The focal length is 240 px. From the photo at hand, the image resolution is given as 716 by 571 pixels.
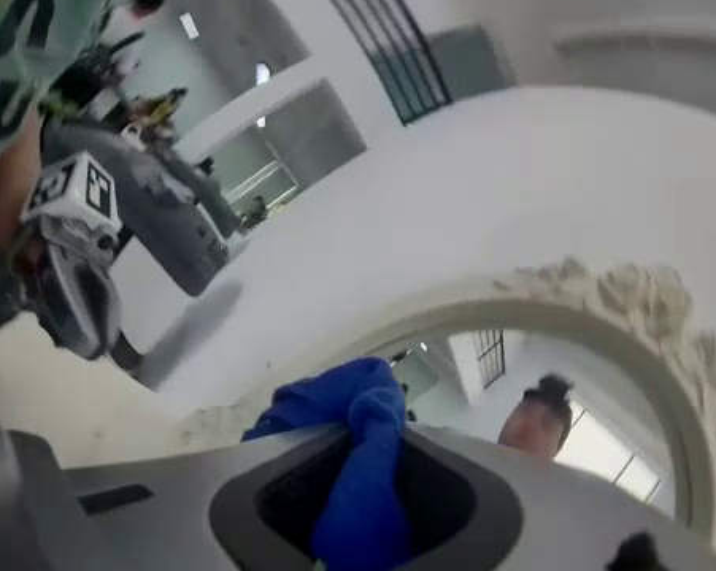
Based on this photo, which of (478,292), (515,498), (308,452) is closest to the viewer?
(515,498)

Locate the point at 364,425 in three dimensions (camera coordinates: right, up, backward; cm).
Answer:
(0.2, -6.0, -9.2)

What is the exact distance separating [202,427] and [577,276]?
0.607 meters

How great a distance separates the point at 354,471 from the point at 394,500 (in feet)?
0.062

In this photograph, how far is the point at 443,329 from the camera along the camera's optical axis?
1.008ft

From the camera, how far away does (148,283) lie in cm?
55.4

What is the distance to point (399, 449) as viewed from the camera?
8.2 cm

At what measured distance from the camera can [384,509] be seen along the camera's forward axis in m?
0.066

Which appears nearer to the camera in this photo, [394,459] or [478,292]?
[394,459]

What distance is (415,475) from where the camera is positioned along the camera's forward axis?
7.3cm

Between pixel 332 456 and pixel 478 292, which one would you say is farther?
pixel 478 292

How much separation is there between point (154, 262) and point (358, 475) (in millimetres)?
736

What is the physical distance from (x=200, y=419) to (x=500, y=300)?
0.532 meters

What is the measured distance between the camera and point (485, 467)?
56 mm

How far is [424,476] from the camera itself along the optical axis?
6.9 centimetres

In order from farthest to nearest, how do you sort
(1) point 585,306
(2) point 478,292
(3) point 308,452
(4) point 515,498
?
1. (2) point 478,292
2. (1) point 585,306
3. (3) point 308,452
4. (4) point 515,498

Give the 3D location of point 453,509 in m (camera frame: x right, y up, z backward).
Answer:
(0.030, -0.071, -0.054)

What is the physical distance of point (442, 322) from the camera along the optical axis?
0.303m

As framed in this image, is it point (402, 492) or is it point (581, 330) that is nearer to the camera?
point (402, 492)

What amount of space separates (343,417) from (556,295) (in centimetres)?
26.3

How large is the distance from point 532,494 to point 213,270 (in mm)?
850

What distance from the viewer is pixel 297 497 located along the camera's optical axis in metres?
0.063

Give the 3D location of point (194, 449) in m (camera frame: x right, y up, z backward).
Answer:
(-0.276, -0.266, -0.305)
